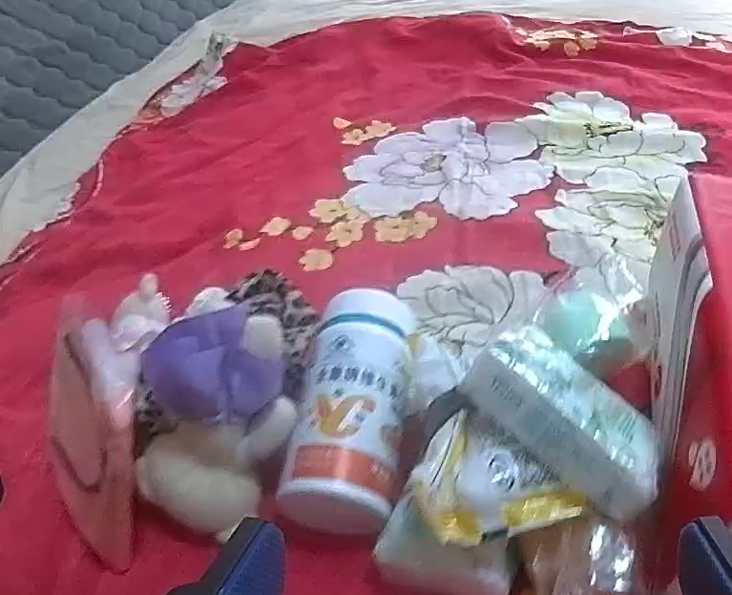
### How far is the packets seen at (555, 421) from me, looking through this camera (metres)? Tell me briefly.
0.183 m.

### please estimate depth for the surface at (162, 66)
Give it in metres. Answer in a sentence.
It's 0.833 m away.

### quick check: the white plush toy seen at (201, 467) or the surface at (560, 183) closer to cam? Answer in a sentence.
The white plush toy seen at (201, 467) sits closer.

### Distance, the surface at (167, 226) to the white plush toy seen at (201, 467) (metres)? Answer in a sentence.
It's about 0.264 m.

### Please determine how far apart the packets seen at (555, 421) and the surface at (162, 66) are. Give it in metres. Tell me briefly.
Straight line: 0.856 m.

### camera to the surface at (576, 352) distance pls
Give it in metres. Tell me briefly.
Somewhere near 0.244 m.

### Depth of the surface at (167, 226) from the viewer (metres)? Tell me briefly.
Approximately 0.457 m.

